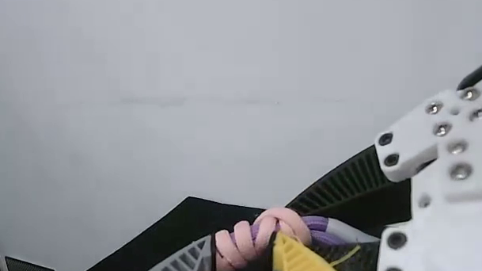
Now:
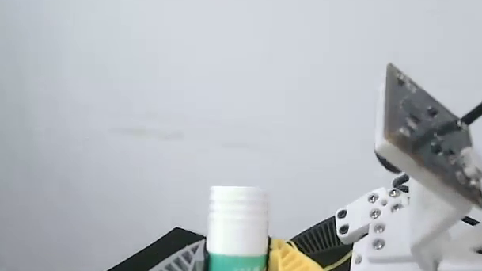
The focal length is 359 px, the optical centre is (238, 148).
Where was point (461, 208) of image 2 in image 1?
out of view
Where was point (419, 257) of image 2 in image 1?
out of view
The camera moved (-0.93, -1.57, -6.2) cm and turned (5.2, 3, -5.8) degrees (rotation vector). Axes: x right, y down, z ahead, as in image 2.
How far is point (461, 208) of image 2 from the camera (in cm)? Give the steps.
Match in image 1: out of view, so can't triangulate
Estimated depth ≈ 11.0 cm
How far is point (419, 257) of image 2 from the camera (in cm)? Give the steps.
Match in image 1: out of view, so can't triangulate
Estimated depth ≈ 12.9 cm
